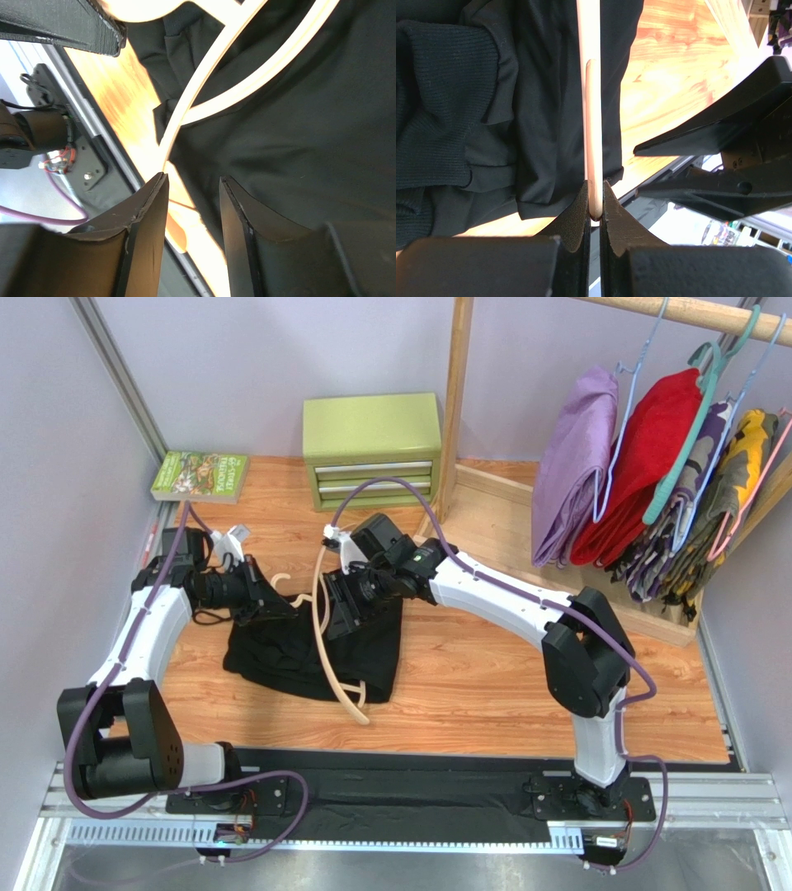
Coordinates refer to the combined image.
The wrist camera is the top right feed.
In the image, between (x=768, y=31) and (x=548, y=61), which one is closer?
(x=548, y=61)

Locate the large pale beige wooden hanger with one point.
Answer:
(592, 111)

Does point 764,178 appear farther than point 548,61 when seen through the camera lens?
No

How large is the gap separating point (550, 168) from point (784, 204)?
0.175 m

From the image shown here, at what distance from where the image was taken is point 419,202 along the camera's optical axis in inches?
6.43

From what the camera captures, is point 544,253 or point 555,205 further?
point 555,205

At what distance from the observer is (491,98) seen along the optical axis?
198mm

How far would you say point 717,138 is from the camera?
0.211 meters

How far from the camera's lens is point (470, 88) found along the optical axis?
0.578 ft

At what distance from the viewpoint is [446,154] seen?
0.175m

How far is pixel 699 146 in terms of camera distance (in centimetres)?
22.0

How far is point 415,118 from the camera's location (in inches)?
5.97

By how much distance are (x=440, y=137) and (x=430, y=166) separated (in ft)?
0.062

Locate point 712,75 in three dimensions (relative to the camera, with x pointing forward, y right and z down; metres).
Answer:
(0.624, 0.278, -0.172)

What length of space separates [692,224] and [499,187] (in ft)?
2.627

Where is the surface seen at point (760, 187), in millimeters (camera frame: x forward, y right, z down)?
(155, 98, 23)

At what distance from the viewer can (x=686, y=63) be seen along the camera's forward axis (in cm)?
50.8

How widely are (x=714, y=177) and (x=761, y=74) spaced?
72mm
